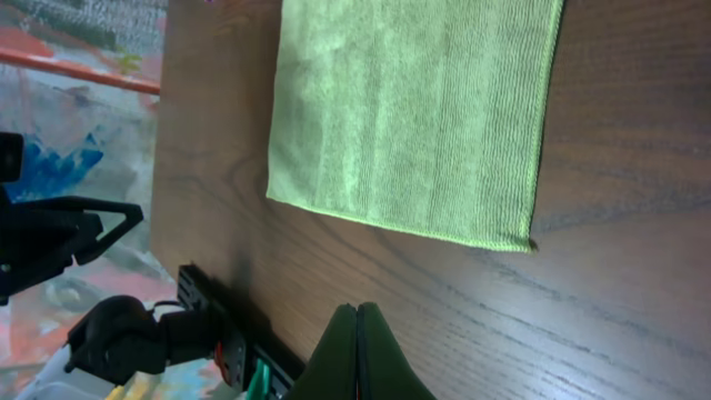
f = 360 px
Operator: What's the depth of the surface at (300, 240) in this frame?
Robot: 36.4 centimeters.
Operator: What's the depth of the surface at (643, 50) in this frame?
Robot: 15.7 centimeters.
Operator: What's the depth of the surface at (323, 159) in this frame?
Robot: 33.8 centimeters.
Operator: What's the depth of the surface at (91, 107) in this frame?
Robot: 100.7 centimeters.
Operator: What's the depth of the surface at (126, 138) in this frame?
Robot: 107.0 centimeters.
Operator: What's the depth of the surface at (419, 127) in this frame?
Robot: 25.1 centimeters.
